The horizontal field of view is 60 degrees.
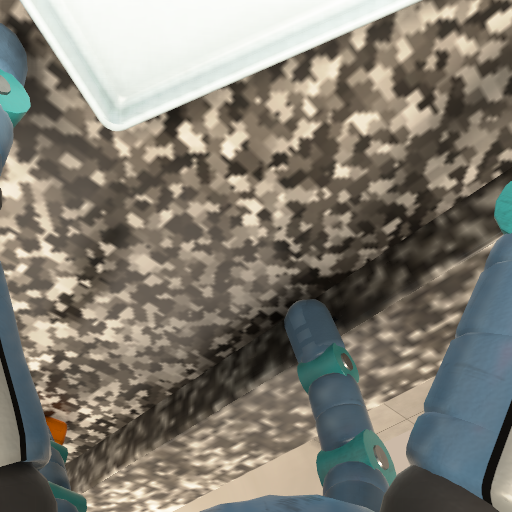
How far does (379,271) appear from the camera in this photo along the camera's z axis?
0.145 m

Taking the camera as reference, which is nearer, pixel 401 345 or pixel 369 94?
pixel 369 94

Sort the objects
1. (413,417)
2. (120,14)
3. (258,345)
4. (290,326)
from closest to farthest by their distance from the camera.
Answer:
(120,14)
(290,326)
(258,345)
(413,417)

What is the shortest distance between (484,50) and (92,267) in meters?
0.126

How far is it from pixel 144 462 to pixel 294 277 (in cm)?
10.5

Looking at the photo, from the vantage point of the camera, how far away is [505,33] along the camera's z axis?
0.106 metres

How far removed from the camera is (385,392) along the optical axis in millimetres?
167

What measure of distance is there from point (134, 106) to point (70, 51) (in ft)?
0.057

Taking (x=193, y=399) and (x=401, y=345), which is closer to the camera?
(x=401, y=345)

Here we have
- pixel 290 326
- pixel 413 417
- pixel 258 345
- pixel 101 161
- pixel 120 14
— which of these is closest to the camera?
pixel 120 14

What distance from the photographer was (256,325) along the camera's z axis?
0.166m

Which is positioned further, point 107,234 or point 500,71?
point 107,234

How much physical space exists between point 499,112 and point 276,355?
0.335ft

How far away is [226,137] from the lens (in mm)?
117

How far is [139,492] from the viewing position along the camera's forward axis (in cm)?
20.2

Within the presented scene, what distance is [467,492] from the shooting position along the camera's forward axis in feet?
0.141

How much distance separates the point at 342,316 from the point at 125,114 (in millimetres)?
90

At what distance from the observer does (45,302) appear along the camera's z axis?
0.488 ft

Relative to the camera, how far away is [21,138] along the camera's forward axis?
0.367 feet

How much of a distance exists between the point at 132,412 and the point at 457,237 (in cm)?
15.2

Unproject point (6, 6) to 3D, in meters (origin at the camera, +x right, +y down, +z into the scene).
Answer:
(-0.053, -0.053, 0.093)

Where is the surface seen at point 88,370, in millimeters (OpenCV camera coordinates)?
(-66, 45, 174)

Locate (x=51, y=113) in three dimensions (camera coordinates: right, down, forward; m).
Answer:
(-0.050, -0.035, 0.109)
